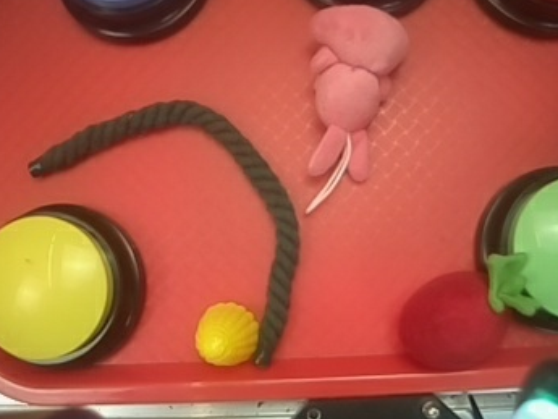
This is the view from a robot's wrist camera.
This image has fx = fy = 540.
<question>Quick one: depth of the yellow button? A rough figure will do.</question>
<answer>25cm.</answer>
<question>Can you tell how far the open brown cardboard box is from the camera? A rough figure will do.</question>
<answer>Not in this picture.</answer>
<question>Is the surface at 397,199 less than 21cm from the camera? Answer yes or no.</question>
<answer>No.</answer>
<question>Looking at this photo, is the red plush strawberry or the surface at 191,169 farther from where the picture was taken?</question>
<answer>The surface at 191,169.</answer>
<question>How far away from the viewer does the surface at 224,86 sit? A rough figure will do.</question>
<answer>29cm.</answer>
